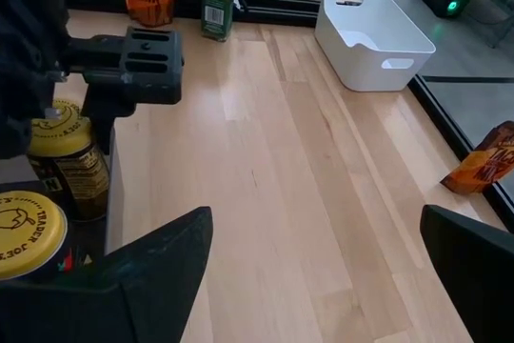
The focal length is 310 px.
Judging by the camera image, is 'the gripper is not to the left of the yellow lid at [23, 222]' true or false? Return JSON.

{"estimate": "true"}

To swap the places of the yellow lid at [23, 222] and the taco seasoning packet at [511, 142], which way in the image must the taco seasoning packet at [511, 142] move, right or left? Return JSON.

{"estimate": "left"}

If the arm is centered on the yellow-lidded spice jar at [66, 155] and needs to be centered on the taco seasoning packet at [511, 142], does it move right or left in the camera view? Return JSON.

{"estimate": "right"}

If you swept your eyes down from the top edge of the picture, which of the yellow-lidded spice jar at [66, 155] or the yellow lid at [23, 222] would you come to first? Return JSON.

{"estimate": "the yellow-lidded spice jar"}

